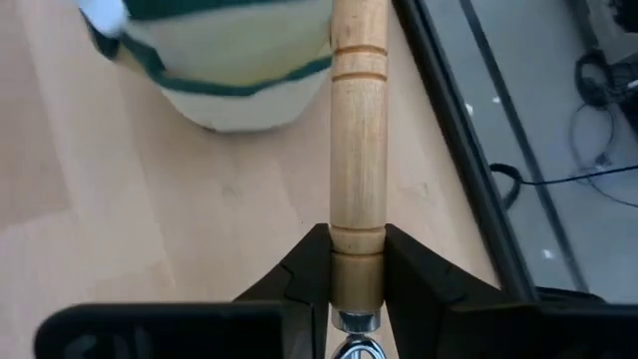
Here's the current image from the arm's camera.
| the surface at (288, 126) camera range | 0.26 meters |
| the surface at (116, 243) depth (from camera) | 0.21 meters |
| measured depth of the surface at (16, 212) | 0.20 meters |
| the surface at (8, 42) camera distance | 0.22 meters |
| depth to the surface at (501, 109) | 1.47 meters |
| farther target (the surface at (327, 279), the surface at (160, 124)) | the surface at (160, 124) |
